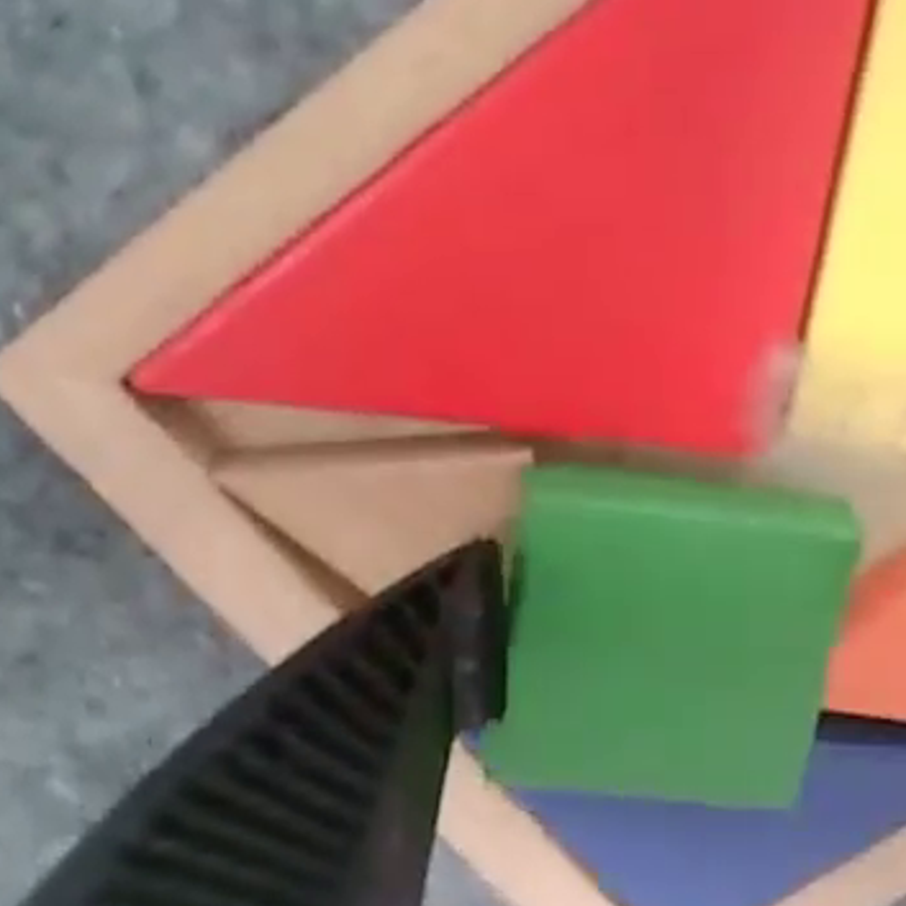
<question>Looking at this photo's reflection in a mirror, which side of the picture is the green square on, left or right?</question>
<answer>left</answer>
<question>If only the right half of the picture were kept, would the green square be cropped out?</question>
<answer>no</answer>
